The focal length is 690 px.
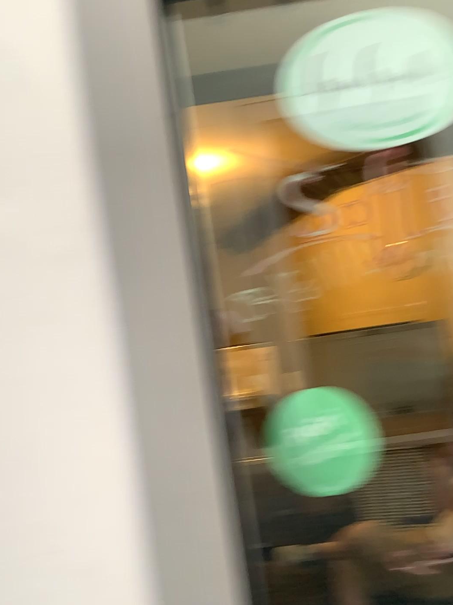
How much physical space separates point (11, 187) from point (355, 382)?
2.64 metres

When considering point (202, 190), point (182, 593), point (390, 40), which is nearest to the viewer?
point (182, 593)

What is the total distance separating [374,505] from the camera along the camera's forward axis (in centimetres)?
370

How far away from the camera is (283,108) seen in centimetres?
185

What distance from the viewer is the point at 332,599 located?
3.56 meters

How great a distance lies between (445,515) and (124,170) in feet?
7.85

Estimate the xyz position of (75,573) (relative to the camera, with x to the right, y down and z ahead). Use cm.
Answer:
(-32, 58, 147)

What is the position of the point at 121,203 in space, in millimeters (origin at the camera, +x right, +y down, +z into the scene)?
(-229, -216, 1495)

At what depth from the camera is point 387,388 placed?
12.2 ft

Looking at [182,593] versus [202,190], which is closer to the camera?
[182,593]

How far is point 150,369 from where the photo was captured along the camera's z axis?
58.1 inches

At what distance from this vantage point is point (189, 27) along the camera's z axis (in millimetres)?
2274

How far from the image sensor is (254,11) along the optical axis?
7.33 feet

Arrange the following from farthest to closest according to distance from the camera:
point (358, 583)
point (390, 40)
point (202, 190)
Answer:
point (202, 190) → point (358, 583) → point (390, 40)

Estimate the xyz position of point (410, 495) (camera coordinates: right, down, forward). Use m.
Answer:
(0.93, 0.98, 3.58)

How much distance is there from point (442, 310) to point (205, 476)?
314 cm

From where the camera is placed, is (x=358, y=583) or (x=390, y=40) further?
(x=358, y=583)

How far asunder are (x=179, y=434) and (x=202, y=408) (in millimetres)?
131

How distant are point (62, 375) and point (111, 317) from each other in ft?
0.54

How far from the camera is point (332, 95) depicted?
183 centimetres

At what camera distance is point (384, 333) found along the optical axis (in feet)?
12.3

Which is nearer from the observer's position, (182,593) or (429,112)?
(182,593)

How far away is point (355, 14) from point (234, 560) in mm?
1504
